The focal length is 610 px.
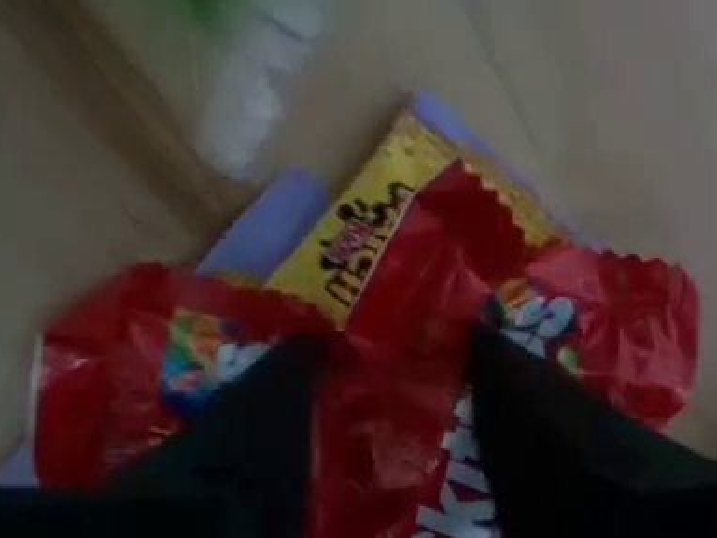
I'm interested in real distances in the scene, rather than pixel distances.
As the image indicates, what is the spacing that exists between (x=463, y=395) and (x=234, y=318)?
0.126ft

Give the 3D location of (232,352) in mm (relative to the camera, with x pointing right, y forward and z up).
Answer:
(-19, 92, -13)

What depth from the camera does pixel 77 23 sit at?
0.08 meters

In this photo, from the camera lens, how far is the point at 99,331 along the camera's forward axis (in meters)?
0.09

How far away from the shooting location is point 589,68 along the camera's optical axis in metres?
0.10

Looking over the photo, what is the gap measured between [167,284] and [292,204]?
2.3cm

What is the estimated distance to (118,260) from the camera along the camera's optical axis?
0.10 metres

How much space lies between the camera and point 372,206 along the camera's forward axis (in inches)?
3.72

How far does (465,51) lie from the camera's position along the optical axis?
0.10 meters

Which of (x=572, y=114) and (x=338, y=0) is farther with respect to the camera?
(x=572, y=114)

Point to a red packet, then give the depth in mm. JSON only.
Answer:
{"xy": [632, 331], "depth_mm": 101}

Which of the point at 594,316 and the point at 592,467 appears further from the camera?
the point at 594,316

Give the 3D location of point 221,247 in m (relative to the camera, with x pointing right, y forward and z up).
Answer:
(-0.022, 0.098, 0.003)

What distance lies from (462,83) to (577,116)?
2.4 cm

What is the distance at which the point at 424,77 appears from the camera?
9.5 cm

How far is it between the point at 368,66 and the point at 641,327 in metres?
0.06

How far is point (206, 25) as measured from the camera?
82mm

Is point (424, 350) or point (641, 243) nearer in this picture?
point (424, 350)
